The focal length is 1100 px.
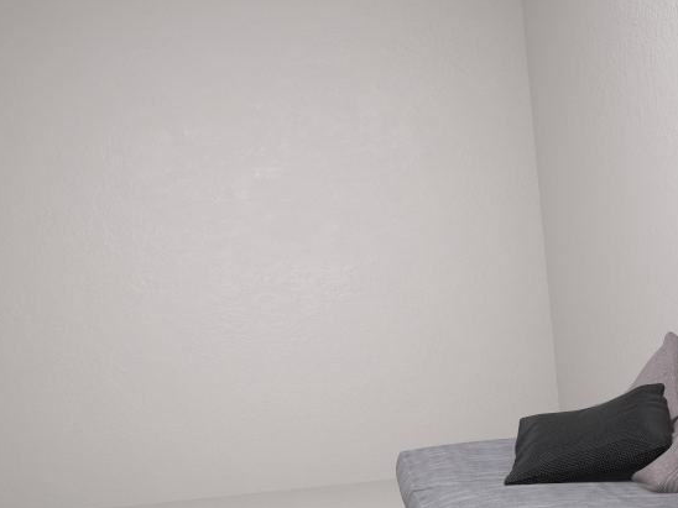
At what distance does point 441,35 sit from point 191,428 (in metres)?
2.79

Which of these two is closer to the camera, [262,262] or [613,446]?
[613,446]

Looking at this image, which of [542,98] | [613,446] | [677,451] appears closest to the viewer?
[677,451]

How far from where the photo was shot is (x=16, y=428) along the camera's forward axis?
6488 millimetres

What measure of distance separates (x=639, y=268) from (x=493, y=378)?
2.08 m

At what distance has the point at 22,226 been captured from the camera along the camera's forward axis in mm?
6579

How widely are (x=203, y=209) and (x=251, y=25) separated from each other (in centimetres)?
114

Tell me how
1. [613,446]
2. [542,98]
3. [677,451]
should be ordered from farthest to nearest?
[542,98] > [613,446] > [677,451]

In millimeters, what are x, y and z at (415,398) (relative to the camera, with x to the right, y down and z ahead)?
(456, 867, 6513)

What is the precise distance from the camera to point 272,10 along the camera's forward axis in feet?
21.9

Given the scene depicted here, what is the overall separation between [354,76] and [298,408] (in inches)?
79.5

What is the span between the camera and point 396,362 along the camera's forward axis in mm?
6528

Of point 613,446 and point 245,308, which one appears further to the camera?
point 245,308

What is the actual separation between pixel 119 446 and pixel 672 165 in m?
3.80

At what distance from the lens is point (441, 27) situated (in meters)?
6.69

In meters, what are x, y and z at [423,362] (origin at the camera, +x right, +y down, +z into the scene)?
(0.51, 0.65, 6.53)

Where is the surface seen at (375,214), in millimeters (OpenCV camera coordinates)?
(221, -235, 6597)

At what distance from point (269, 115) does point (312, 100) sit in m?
0.27

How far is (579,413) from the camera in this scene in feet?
9.13

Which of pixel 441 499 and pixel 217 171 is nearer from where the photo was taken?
pixel 441 499

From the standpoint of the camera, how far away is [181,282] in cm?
656

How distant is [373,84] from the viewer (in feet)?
21.8

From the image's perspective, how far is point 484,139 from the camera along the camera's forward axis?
6.64m
